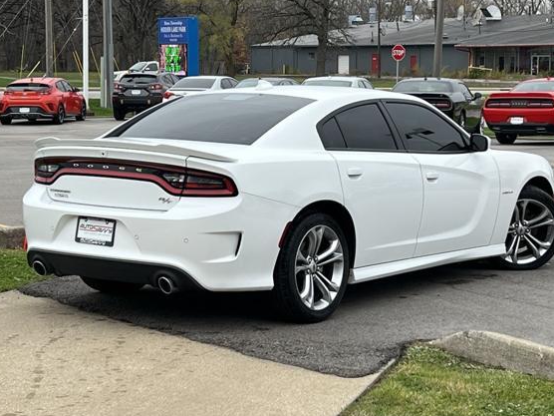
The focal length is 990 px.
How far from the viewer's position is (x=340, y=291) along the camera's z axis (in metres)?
6.63

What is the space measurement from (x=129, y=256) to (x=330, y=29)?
7422cm

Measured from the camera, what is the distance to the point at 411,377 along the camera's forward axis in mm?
5181

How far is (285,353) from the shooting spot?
18.5 feet

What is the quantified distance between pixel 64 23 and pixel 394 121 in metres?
74.2

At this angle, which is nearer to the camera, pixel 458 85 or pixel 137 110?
pixel 458 85

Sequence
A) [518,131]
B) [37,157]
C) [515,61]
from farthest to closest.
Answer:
[515,61]
[518,131]
[37,157]

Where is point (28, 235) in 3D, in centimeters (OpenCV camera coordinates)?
(-164, 18, 658)

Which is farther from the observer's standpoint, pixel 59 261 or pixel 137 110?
pixel 137 110

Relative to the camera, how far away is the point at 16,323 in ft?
20.7

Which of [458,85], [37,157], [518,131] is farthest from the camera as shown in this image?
[458,85]

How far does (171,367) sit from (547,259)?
4.41 m

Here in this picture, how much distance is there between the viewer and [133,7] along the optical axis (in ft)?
262

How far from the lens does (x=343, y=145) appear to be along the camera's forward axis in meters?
6.91

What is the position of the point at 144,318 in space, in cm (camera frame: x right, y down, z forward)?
(-86, 72, 649)

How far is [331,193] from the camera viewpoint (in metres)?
6.52

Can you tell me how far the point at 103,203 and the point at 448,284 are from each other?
3.06 meters

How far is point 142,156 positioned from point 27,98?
26.6 m

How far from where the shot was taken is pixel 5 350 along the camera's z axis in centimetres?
569

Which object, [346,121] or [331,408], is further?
[346,121]

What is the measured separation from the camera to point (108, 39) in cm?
3899

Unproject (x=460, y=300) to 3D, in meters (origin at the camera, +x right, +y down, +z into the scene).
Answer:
(1.36, 0.68, 7.31)

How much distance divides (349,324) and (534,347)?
1.42 meters
